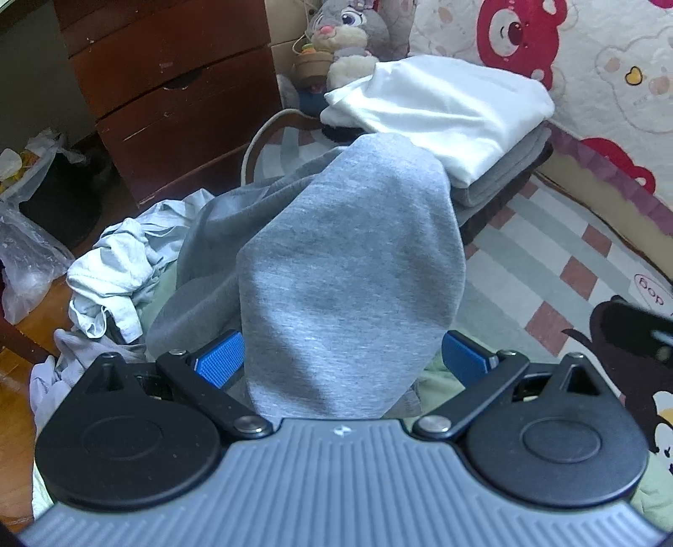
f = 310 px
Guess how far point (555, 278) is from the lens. 43.4 centimetres
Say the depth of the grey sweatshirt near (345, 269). 19.6 centimetres
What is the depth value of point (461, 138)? 30.6 centimetres
